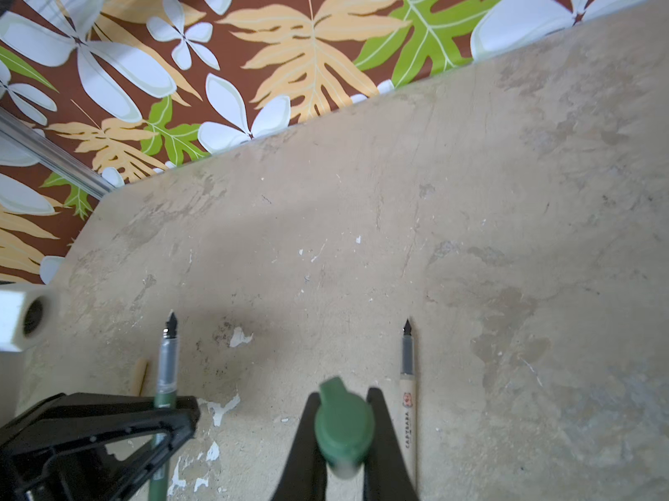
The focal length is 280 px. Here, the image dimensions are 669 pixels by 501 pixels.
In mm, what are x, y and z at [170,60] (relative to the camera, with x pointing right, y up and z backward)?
(-258, 280, -445)

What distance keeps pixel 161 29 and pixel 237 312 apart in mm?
400

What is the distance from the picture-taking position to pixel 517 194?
25.0 centimetres

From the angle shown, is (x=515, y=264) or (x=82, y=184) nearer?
(x=515, y=264)

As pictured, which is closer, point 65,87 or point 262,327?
point 262,327

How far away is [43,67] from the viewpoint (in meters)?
0.483

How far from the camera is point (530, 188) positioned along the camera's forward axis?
24.7 centimetres

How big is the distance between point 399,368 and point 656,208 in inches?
8.48

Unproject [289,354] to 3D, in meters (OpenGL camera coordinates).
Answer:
(-0.043, -0.094, -0.273)

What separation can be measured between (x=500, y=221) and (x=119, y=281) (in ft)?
1.824

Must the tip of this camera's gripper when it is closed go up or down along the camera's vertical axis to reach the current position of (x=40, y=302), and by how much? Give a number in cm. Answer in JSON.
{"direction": "up", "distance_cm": 2.2}

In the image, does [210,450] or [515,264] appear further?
[210,450]

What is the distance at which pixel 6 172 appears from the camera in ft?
1.938

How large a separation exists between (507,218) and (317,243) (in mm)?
189

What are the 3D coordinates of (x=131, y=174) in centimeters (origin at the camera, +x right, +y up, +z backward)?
(-49.8, 17.4, -69.5)

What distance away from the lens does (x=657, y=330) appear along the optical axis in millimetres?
172

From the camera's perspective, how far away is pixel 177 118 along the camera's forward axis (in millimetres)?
537

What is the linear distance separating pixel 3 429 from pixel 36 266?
656 millimetres

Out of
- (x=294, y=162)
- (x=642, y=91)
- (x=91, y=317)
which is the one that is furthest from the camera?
(x=91, y=317)

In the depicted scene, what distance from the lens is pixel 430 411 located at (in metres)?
0.203

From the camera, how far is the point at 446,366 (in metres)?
0.212

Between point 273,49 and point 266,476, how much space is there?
0.482 metres

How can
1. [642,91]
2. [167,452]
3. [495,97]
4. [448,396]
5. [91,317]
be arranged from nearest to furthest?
[167,452] → [448,396] → [642,91] → [495,97] → [91,317]

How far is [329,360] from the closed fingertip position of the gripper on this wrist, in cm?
16.3

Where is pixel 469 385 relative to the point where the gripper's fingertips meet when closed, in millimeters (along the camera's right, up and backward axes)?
(96, -40, -105)

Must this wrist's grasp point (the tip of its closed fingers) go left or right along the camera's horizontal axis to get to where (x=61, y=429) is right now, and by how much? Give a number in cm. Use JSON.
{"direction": "left", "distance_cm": 14.3}

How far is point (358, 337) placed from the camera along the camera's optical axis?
25.1 centimetres
